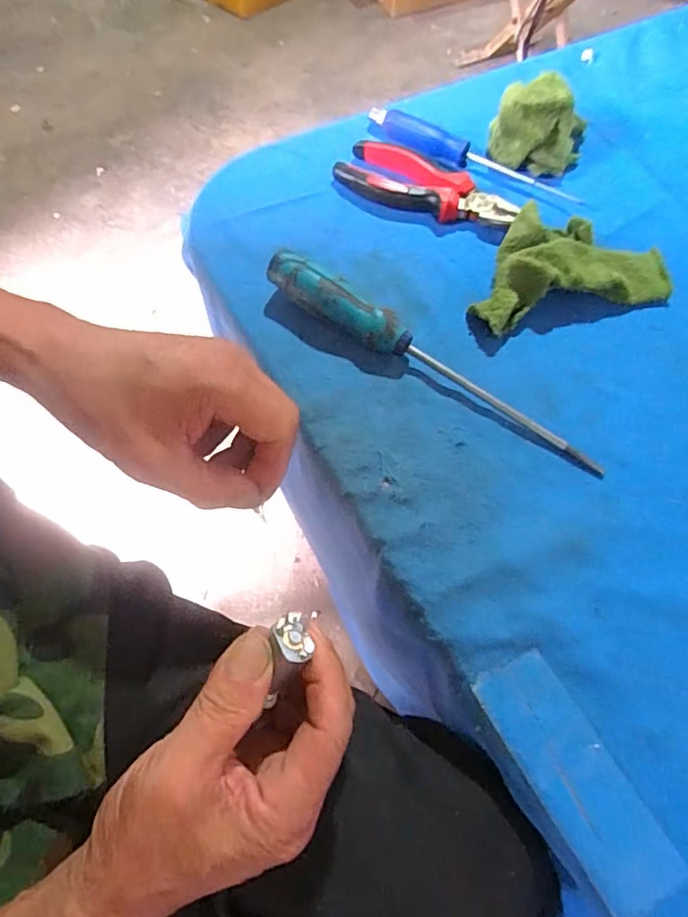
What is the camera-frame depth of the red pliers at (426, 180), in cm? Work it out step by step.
Edges: (337, 162), (514, 220)
Physical span parallel to the image plane ≈ 14.7 cm
Span in the image = √((514 − 337)² + (220 − 162)²) = 186 px
Focal length ≈ 560 px
Depth = focal length × physical span / span in the image = 560 × 14.7 / 186 = 44.3 cm
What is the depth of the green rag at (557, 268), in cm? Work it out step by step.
Edges: (475, 303), (665, 303)
Physical span parallel to the image plane ≈ 13.7 cm
Span in the image = 665 − 475 = 190 px
Depth = focal length × physical span / span in the image = 560 × 13.7 / 190 = 40.4 cm
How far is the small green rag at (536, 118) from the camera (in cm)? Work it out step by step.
Edges: (543, 73), (542, 178)
Physical span parallel to the image plane ≈ 8.6 cm
Span in the image = √((543 − 542)² + (178 − 73)²) = 105 px
Depth = focal length × physical span / span in the image = 560 × 8.6 / 105 = 45.9 cm
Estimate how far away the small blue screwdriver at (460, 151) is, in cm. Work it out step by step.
Edges: (367, 115), (580, 202)
Physical span parallel to the image plane ≈ 18.9 cm
Span in the image = √((580 − 367)² + (202 − 115)²) = 230 px
Depth = focal length × physical span / span in the image = 560 × 18.9 / 230 = 46.0 cm
